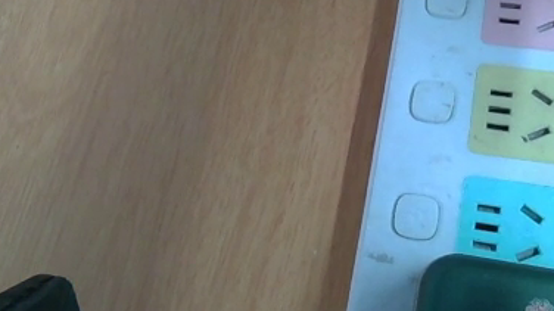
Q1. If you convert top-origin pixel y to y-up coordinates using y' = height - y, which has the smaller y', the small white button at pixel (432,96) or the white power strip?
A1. the white power strip

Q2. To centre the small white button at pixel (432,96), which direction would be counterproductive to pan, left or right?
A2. left

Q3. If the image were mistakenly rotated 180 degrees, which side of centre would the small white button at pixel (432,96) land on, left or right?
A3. left

